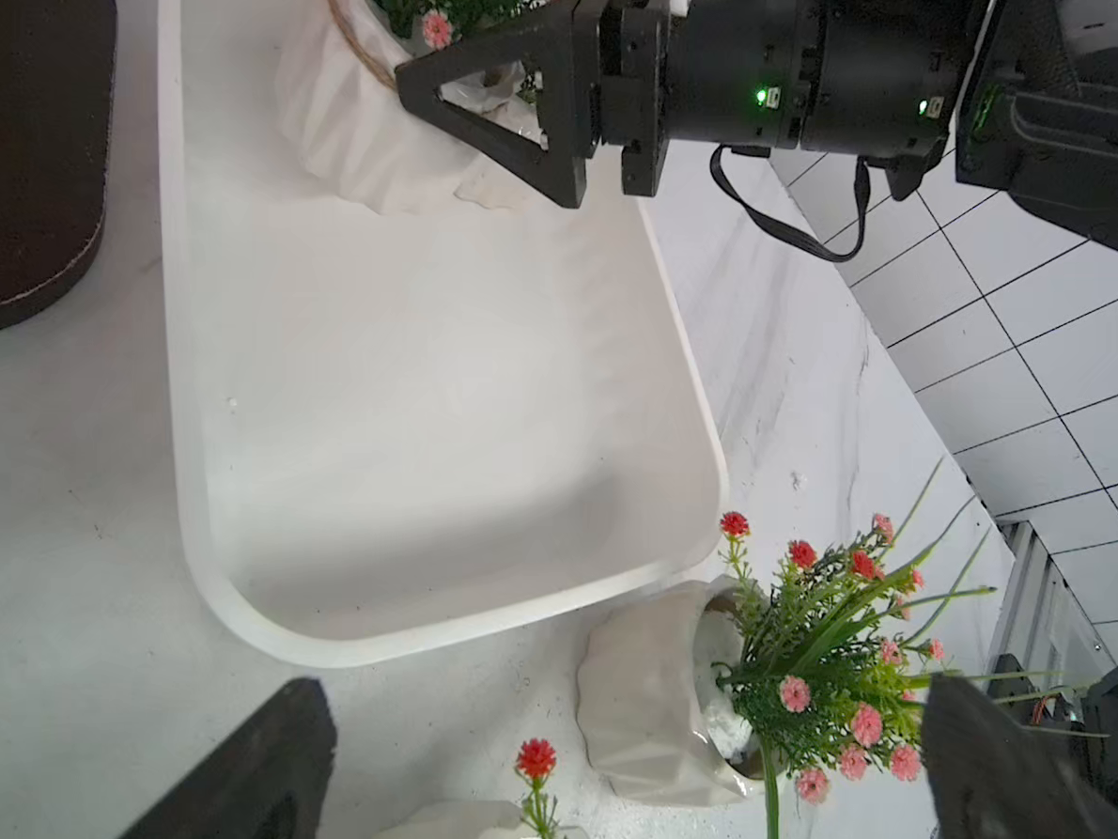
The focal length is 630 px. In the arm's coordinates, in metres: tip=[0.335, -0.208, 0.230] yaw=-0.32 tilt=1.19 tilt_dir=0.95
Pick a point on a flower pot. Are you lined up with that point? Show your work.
Flower pot: pixel (391, 163)
Where the gripper would land, going straight down: (275, 777)
Error right in the picture ≈ -0.033 m (measured parallel to the ground, though from here the point appears right of the landing spot)
Error up in the picture ≈ 0.201 m
Picture right, in the arm's axes = (cos(yaw), sin(yaw)) = (cos(-0.32), sin(-0.32)) = (0.949, -0.315)
Picture up, in the arm's axes = (-sin(yaw), cos(yaw)) = (0.315, 0.949)
Move = error right × picture right + error up × picture up = -0.033 × (0.949, -0.315) + 0.201 × (0.315, 0.949) = (0.032, 0.201) m
New position = tip + move = (0.335, -0.208) + (0.032, 0.201) = (0.367, -0.007) m
Distance to move = √(0.032² + 0.201²) = 0.204 m
Lined up (within 0.02 m)? 0.204 ≥ 0.02, so no
